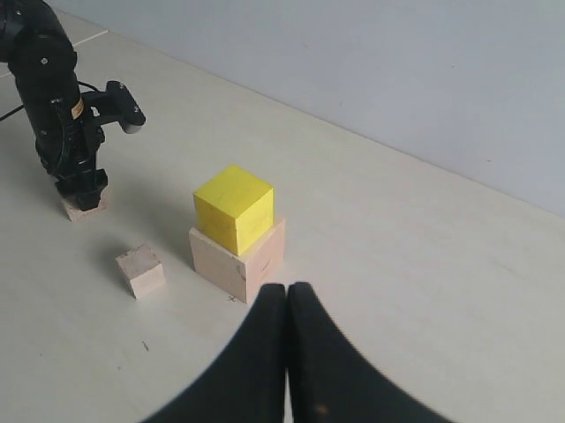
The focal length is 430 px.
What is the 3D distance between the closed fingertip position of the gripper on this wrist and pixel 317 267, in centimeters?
44.1

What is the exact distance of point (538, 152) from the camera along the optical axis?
0.600 m

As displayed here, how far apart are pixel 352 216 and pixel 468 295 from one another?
0.179 meters

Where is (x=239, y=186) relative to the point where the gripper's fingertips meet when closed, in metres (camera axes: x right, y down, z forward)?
(-0.045, -0.043, 0.333)

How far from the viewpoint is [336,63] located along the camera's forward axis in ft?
2.338

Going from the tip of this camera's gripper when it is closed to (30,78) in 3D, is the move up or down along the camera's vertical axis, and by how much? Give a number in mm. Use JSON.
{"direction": "up", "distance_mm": 143}

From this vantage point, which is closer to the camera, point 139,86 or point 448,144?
point 448,144

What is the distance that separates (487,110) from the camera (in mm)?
609

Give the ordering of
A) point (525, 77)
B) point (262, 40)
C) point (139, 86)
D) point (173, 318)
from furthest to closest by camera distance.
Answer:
point (139, 86), point (262, 40), point (525, 77), point (173, 318)

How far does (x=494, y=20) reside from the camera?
21.30 inches

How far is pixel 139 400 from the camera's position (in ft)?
1.425

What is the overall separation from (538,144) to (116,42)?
2.810ft

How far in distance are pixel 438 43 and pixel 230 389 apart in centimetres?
62.1

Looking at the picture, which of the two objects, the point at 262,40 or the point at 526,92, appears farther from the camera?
the point at 262,40

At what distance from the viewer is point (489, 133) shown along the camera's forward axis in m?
0.626

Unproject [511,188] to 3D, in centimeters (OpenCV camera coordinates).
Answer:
(34.3, -1.1, 65.3)

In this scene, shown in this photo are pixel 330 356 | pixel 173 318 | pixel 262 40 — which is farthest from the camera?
pixel 262 40

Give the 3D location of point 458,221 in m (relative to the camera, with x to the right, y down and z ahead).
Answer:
(0.252, 0.037, 0.620)

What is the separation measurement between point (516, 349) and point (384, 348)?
0.478 feet

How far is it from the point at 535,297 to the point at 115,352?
492mm

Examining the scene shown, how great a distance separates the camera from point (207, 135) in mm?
748

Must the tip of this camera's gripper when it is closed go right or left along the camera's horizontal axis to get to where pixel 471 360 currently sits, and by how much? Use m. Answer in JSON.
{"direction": "right", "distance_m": 0.204}

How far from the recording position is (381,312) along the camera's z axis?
51.2cm

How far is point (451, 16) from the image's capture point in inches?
22.36

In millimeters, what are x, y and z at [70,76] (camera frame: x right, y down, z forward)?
(-208, -118, 433)

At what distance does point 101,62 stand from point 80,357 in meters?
0.658

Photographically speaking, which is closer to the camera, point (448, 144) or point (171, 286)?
point (171, 286)
